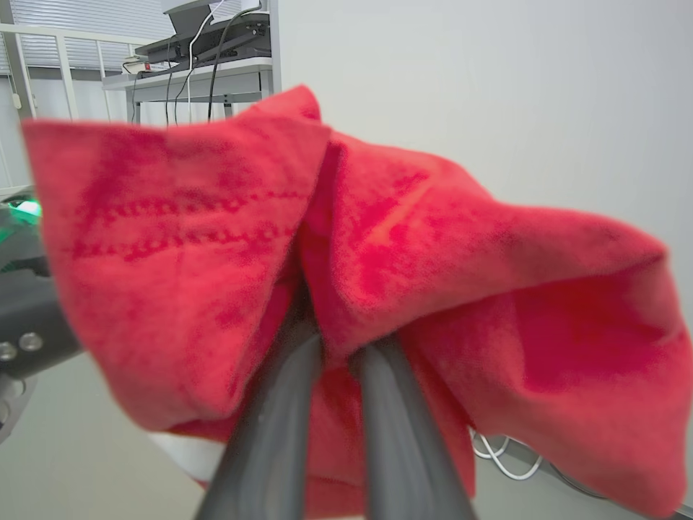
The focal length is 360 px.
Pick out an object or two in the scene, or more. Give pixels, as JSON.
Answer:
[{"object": "wire-laden desk", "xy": [190, 71]}]

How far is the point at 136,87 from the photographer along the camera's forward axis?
4.226 feet

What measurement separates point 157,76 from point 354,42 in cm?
88.8

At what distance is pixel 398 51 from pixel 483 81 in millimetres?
157

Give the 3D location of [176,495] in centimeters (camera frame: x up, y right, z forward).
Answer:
(-42.4, -30.7, 61.9)

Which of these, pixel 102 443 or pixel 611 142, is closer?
pixel 611 142

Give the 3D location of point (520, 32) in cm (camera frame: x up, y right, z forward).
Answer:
(31.7, 24.2, 48.5)

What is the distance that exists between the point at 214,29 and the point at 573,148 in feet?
3.251

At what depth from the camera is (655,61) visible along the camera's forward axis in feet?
1.350

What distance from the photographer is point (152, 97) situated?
1.280m

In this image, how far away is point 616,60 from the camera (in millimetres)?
434

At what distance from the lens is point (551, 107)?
1.610 ft

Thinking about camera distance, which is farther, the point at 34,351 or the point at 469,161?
the point at 469,161

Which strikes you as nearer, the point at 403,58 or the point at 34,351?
the point at 34,351

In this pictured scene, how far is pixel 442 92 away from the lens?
1.875 ft

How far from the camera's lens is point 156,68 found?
1.189 meters

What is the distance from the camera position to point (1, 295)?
0.276 feet

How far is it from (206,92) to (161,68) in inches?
9.89
